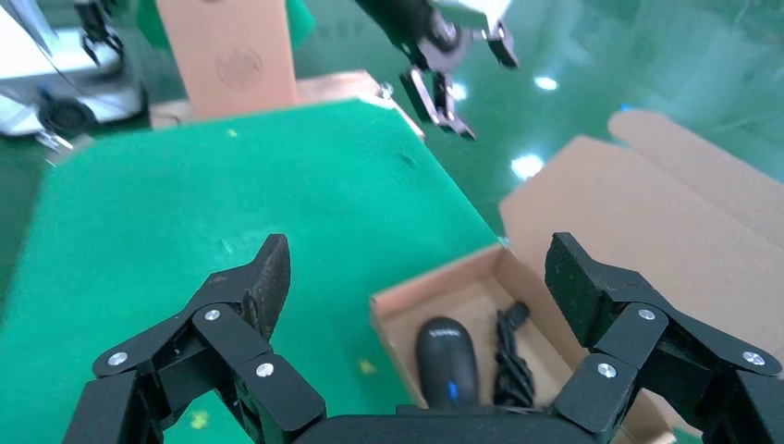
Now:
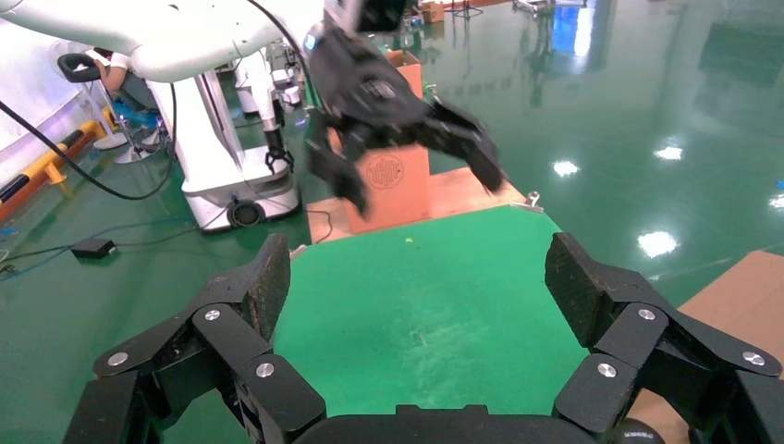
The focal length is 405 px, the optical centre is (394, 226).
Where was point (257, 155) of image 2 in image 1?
[71, 38]
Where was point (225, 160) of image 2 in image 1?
[22, 41]
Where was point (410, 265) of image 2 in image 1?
[225, 161]
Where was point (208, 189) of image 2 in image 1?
[3, 80]
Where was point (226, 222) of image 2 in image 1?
[37, 125]
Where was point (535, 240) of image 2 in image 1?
[380, 137]
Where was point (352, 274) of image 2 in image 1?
[147, 171]
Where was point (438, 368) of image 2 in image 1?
hidden
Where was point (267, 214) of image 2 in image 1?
[98, 117]
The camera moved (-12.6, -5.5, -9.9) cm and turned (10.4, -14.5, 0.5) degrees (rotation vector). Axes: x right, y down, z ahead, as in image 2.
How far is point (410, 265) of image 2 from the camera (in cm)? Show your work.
Match in image 1: (225, 161)
Lens distortion: small
Corrected for the turn = (225, 161) rotated by (-10.4, 14.5, -0.5) degrees = (337, 238)
Parallax in x = 337 - 410 = -73 px
Pixels from centre = 337 - 394 = -57 px
Depth = (focal length · move right - pixels from centre · move ahead) / parallax = (405 · (-12.6) - (-57) · (-9.9)) / (-73) = (-5103 - 564.3) / (-73) = -5667.3 / (-73) = 77.6 cm
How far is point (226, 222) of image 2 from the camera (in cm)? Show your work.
Match in image 1: (37, 125)
Lens distortion: small
Corrected for the turn = (37, 125) rotated by (-10.4, 14.5, -0.5) degrees = (194, 213)
Parallax in x = 194 - 226 = -32 px
Pixels from centre = 194 - 394 = -200 px
Depth = (focal length · move right - pixels from centre · move ahead) / parallax = (405 · (-12.6) - (-200) · (-9.9)) / (-32) = (-5103 - 1980) / (-32) = -7083 / (-32) = 221.3 cm
